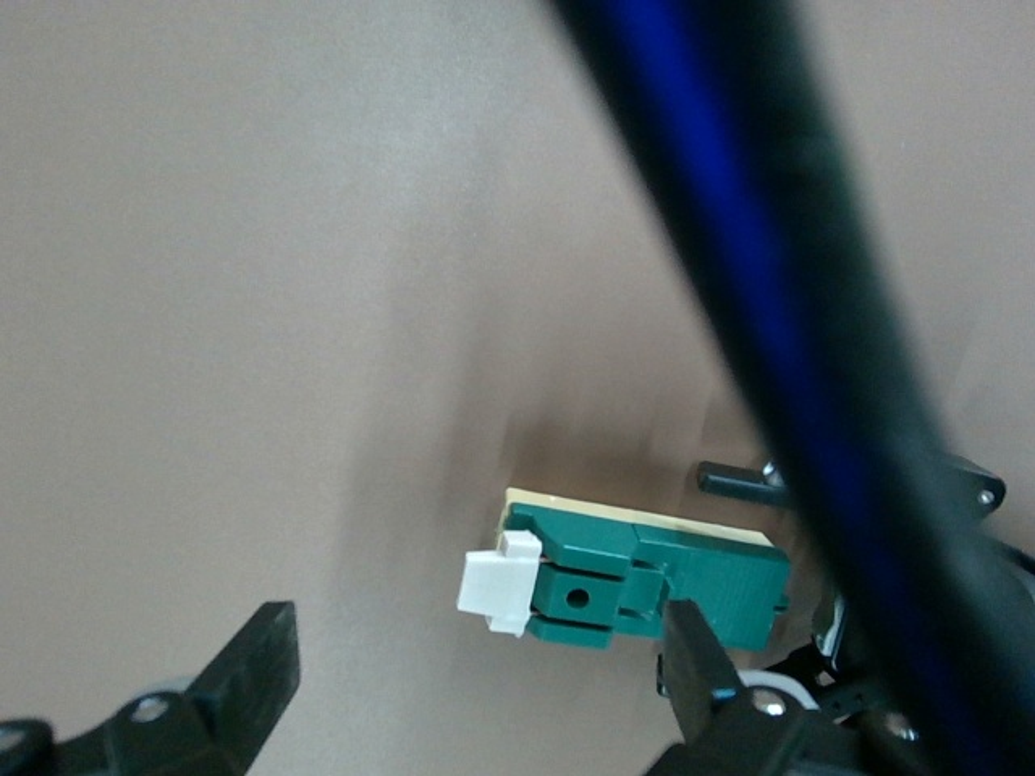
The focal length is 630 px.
real length of the small white block at pixel 497,582? Answer in a sentence. Answer: The longest measurement of the small white block at pixel 497,582 is around 3.7 cm.
Any idea how wide the small white block at pixel 497,582 is? Answer in a sentence. Answer: For the small white block at pixel 497,582, the width is 2.5 cm.
